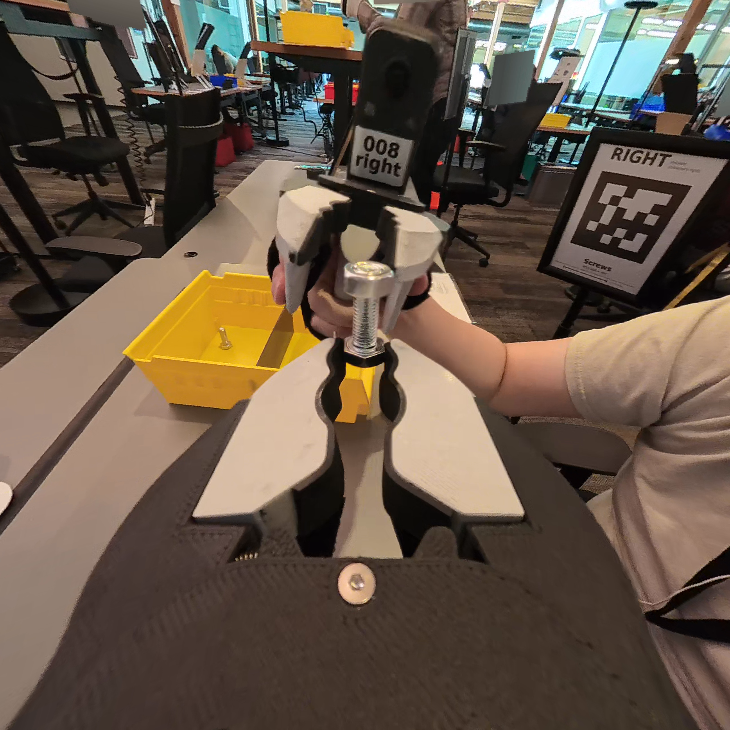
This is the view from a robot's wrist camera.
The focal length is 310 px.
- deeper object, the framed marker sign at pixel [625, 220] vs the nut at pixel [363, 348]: The framed marker sign.
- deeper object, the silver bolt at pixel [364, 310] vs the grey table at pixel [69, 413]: The grey table.
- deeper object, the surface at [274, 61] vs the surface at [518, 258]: The surface at [518, 258].
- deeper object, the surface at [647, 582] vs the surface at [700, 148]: The surface at [700, 148].
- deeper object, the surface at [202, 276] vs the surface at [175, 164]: The surface at [175, 164].
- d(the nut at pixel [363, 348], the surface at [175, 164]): 1109 mm.
